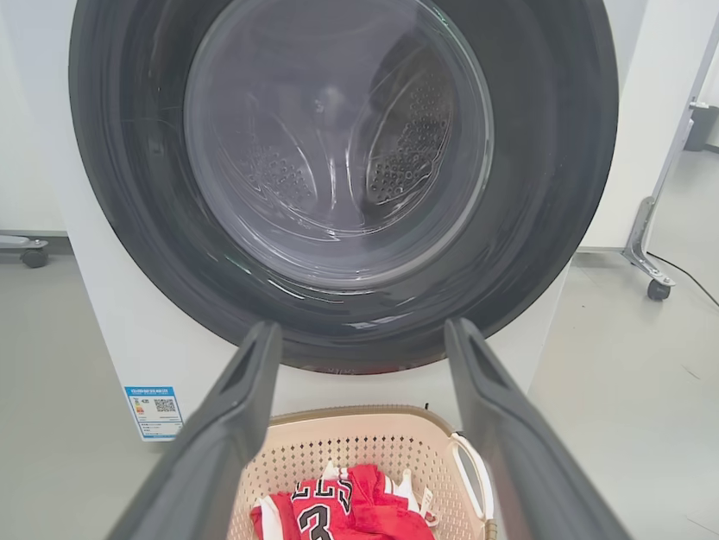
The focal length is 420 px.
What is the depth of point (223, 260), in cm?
46.2
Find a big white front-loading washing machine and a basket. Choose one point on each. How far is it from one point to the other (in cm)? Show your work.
Big white front-loading washing machine: at (326, 120), depth: about 44.9 cm
Basket: at (395, 437), depth: about 55.6 cm
Gap in the image plane: about 38.6 cm
Depth gap = 55.6 - 44.9 = 10.7 cm
Distance = sqrt(gap in the image plane^2 + depth gap^2) = sqrt(38.6^2 + 10.7^2) = 40.1 cm
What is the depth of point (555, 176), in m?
0.37
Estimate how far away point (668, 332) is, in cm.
96.9
